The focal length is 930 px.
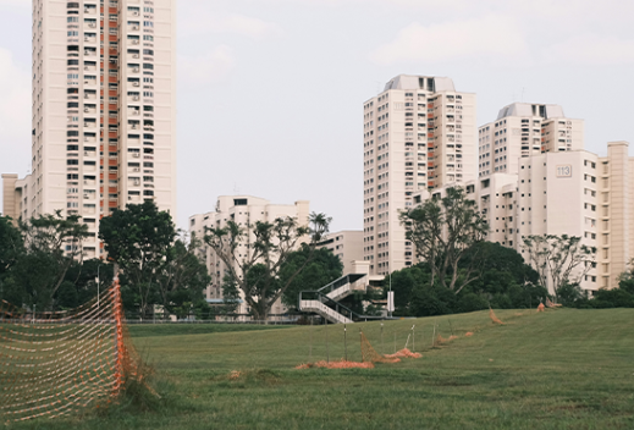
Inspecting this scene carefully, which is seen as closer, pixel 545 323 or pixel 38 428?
pixel 38 428

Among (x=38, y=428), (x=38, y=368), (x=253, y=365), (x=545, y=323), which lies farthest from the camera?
(x=545, y=323)

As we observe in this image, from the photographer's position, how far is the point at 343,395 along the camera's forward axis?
11423 mm

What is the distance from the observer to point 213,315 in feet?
235

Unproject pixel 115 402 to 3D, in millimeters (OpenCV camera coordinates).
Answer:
(-2065, 1922, 9598)

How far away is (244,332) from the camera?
148 feet

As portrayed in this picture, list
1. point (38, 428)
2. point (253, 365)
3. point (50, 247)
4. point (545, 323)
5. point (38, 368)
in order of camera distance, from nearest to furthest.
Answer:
point (38, 428) < point (38, 368) < point (253, 365) < point (545, 323) < point (50, 247)

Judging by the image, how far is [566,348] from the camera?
26834mm

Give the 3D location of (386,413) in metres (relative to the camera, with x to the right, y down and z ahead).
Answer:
(0.70, 1.99, 9.35)

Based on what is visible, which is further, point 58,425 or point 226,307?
point 226,307

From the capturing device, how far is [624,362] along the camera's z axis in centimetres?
2012

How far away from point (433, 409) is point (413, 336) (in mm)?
24266

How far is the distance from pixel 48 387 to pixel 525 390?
618 cm

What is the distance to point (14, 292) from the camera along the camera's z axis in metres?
63.2

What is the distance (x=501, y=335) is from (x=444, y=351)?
31.8 feet

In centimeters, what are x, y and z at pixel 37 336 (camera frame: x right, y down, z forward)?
(-936, 407, 3131)

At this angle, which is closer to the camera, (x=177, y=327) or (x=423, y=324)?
(x=423, y=324)

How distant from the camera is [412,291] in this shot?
230 feet

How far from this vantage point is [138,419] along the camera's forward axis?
8798 mm

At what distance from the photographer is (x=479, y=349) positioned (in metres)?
25.8

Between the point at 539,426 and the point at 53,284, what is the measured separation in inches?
2325

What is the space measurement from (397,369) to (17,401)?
7.74 metres

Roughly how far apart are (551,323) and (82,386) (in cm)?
3178
